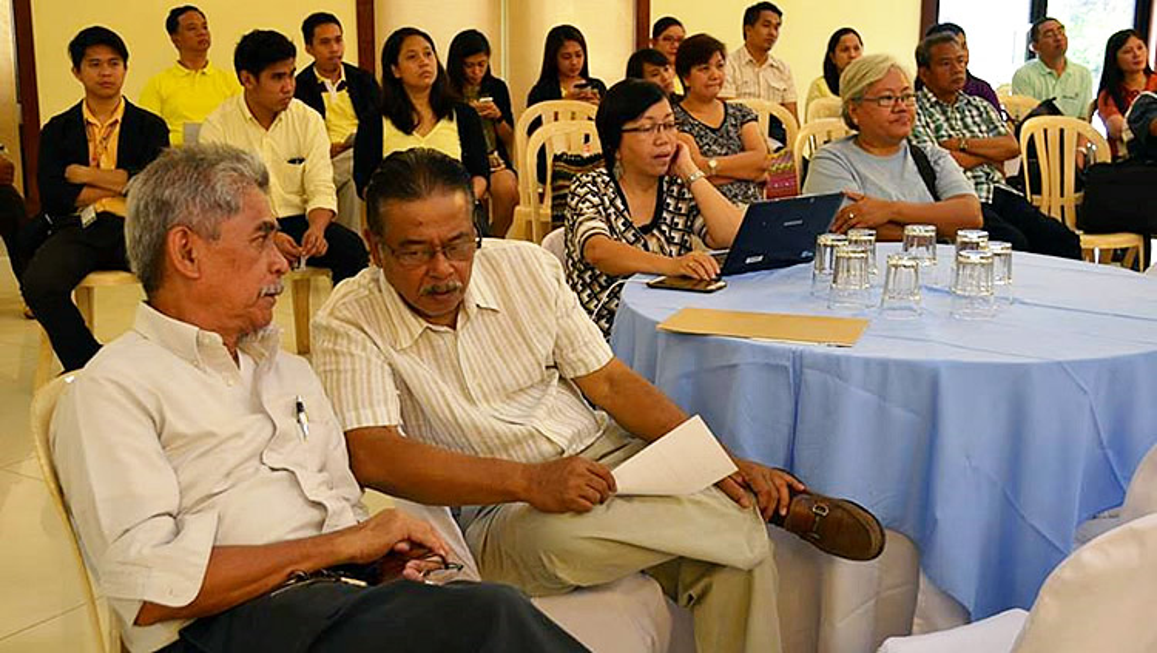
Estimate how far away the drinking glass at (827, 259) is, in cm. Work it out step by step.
Opposite edges: (836, 233), (814, 293)
Physical span ≈ 14.6 cm
Span in pixels = √((836 - 814)² + (293 - 233)²) = 64 px
Focal length ≈ 1150 px
Depth = focal length · physical span / span in pixels = 1150 · 14.6 / 64 = 262.3 cm
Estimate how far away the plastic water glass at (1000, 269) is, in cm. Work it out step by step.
Opposite edges: (1000, 241), (1000, 305)
Physical span ≈ 13.6 cm
Span in pixels = 305 - 241 = 64 px
Depth = focal length · physical span / span in pixels = 1150 · 13.6 / 64 = 244.4 cm
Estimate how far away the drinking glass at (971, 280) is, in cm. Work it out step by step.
Opposite edges: (971, 250), (974, 319)
Physical span ≈ 14.1 cm
Span in pixels = √((974 - 971)² + (319 - 250)²) = 69 px
Depth = focal length · physical span / span in pixels = 1150 · 14.1 / 69 = 235.0 cm
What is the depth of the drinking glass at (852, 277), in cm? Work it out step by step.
Opposite edges: (853, 245), (847, 311)
Physical span ≈ 14.3 cm
Span in pixels = √((853 - 847)² + (311 - 245)²) = 66 px
Depth = focal length · physical span / span in pixels = 1150 · 14.3 / 66 = 249.2 cm
